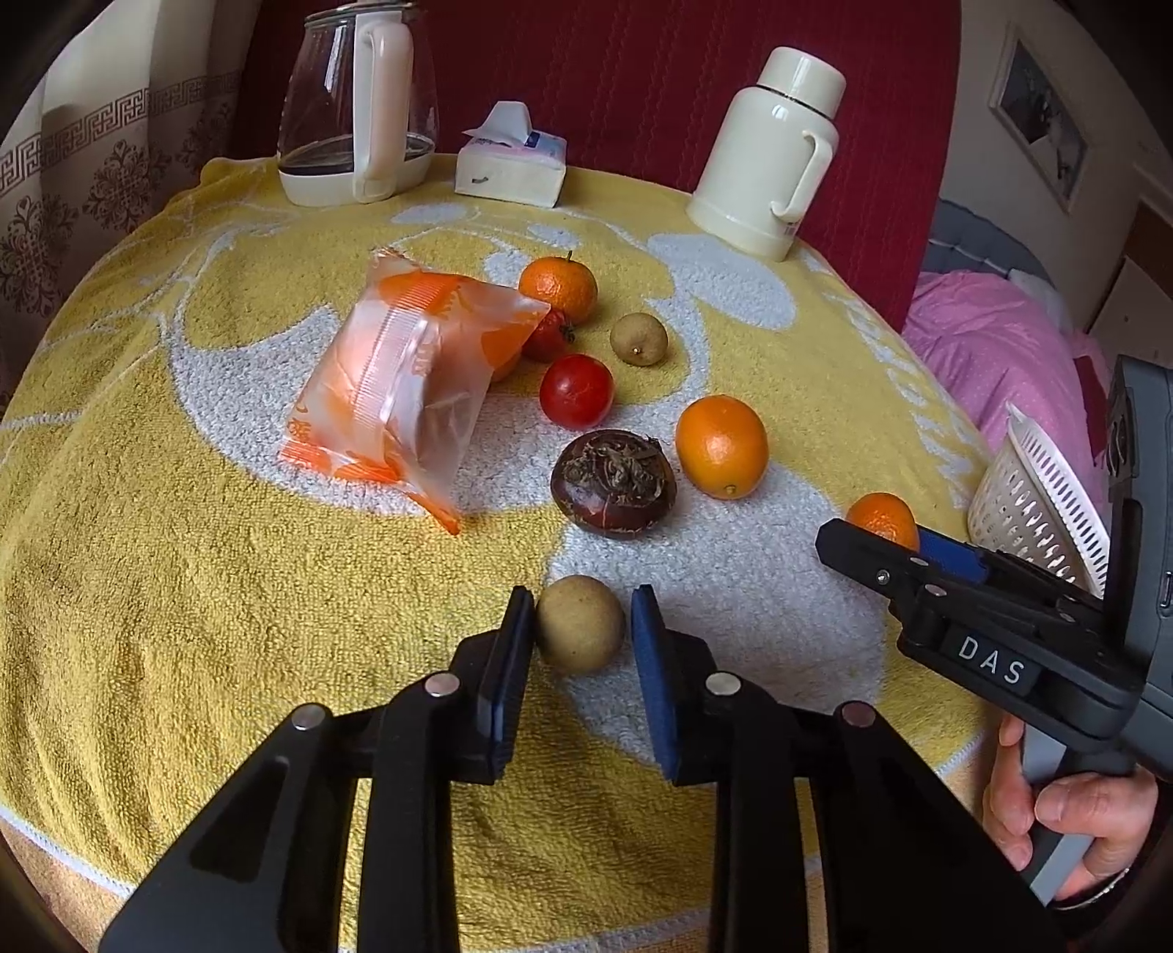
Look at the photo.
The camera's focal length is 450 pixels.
1. From where this photo was taken, how far away is the small tan round fruit at <581, 635>, in meters?
0.112 m, roughly.
2. From where this photo was taken, how far away is the red tomato, in meters?
0.168 m, roughly.
3. From where this photo was taken, how far away is the mandarin, in meters?
0.204 m, roughly.
4. From where this photo was taken, how far away is the dark brown fruit at <614, 482>, in meters?
0.142 m, roughly.
5. From where this photo was taken, how far away is the orange plastic bag, in meters?
0.118 m, roughly.
